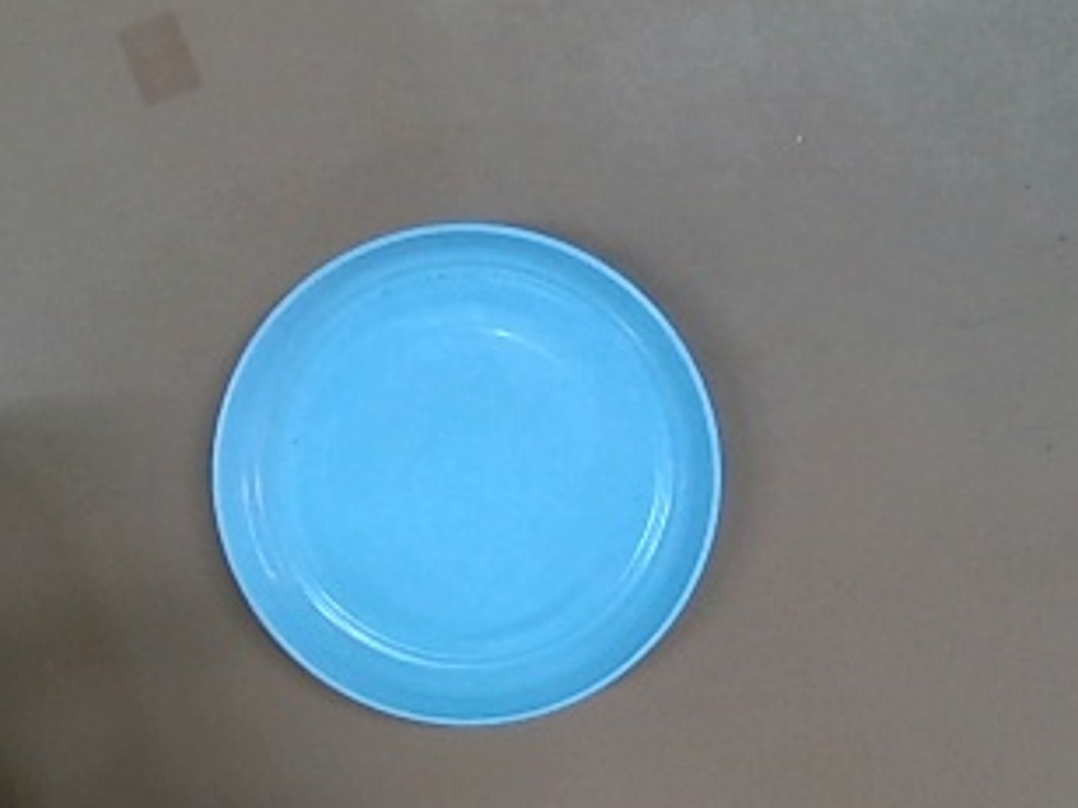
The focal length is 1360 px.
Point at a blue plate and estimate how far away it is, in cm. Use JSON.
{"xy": [463, 452], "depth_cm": 54.3}
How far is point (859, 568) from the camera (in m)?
0.560
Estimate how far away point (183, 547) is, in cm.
56.1
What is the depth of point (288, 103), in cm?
52.4
